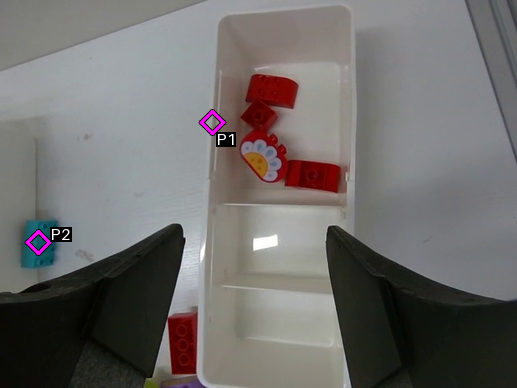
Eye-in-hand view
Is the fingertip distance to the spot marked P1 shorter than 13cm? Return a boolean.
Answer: False
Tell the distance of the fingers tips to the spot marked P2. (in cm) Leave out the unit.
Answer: 40.8
